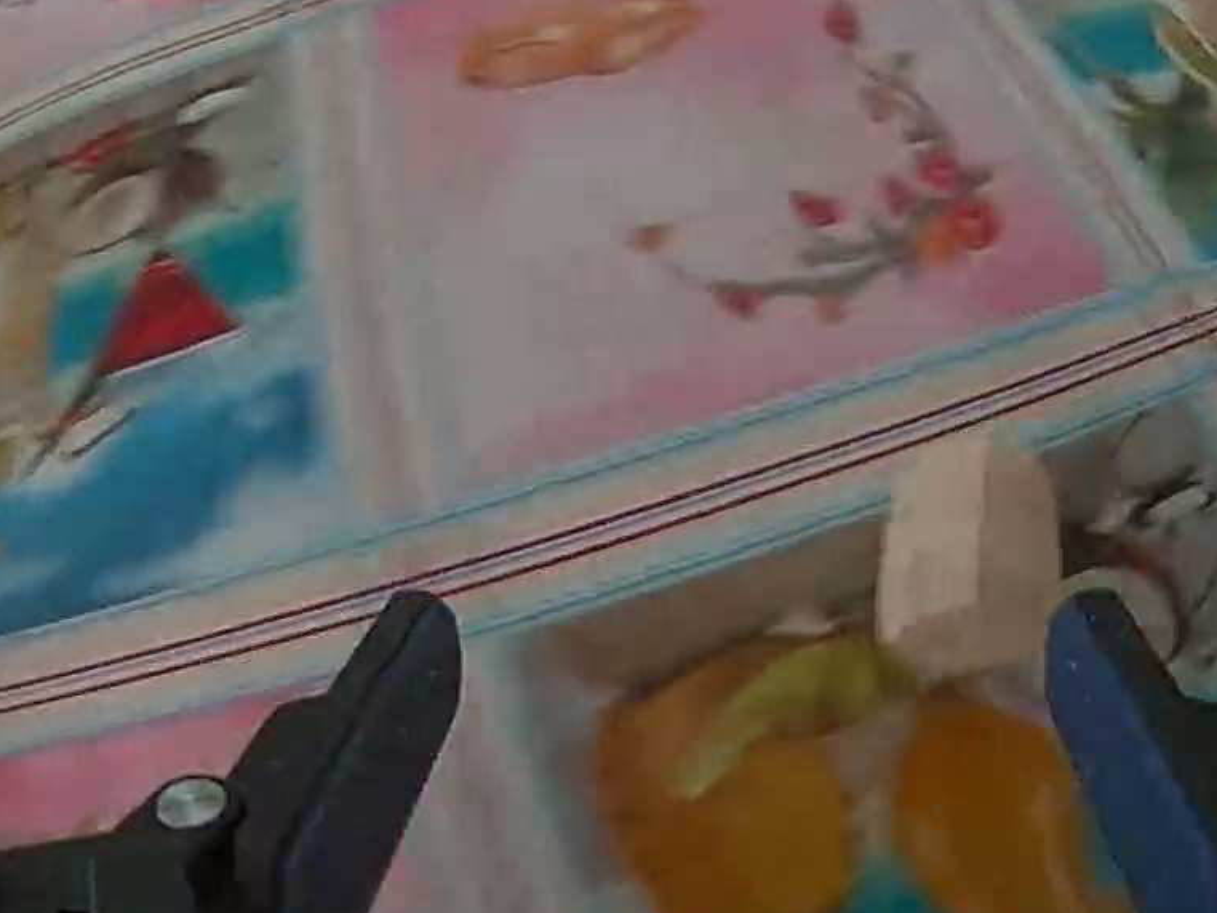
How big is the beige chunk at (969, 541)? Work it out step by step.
Real span ≈ 3.4 cm
Edges: (969, 435), (969, 673)
Span in pixels = 673 − 435 = 238 px
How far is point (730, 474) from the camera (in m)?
0.152
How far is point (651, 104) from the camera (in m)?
0.192
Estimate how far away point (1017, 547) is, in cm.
13.1
